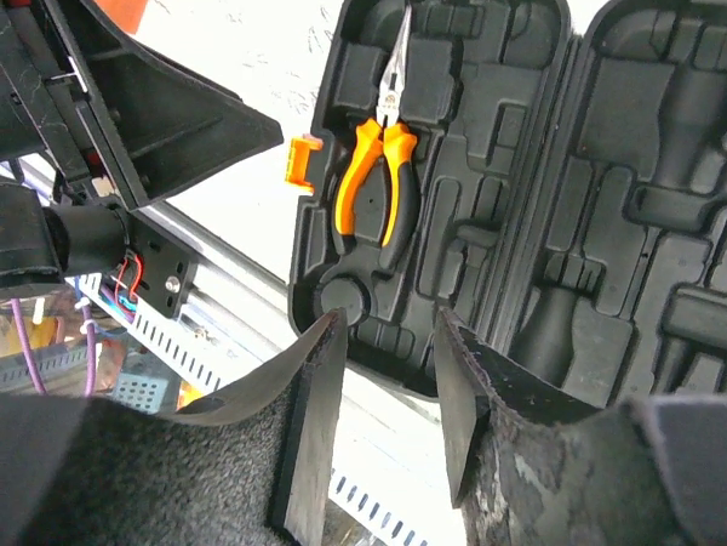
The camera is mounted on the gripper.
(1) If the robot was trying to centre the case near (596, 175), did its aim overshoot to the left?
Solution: Yes.
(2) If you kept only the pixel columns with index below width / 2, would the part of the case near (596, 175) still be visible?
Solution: No.
